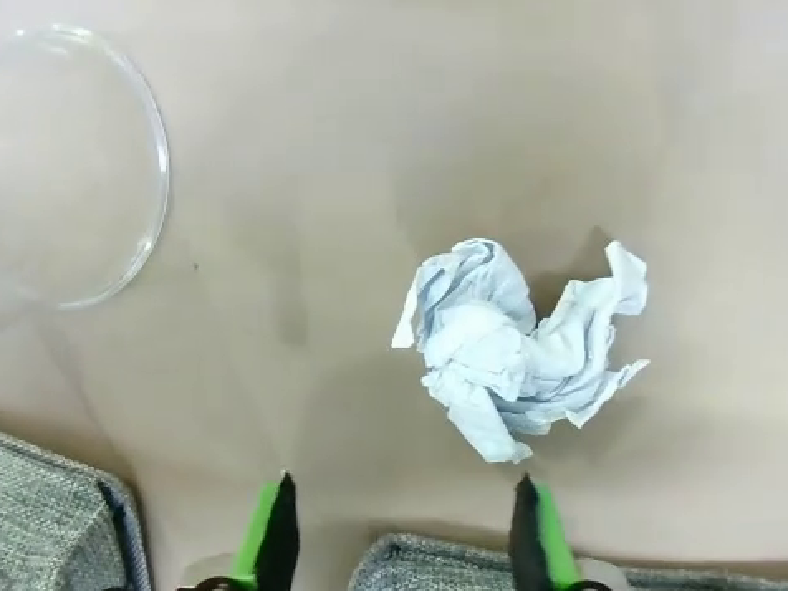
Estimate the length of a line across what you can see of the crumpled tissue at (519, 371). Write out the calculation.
Physical size ≈ 5.2 cm
Opposite edges: (518, 461), (521, 271)
Size in the image = √((521 − 518)² + (461 − 271)²) = 190 px
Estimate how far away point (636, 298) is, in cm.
15.5
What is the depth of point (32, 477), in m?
0.189
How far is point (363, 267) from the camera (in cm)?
16.0
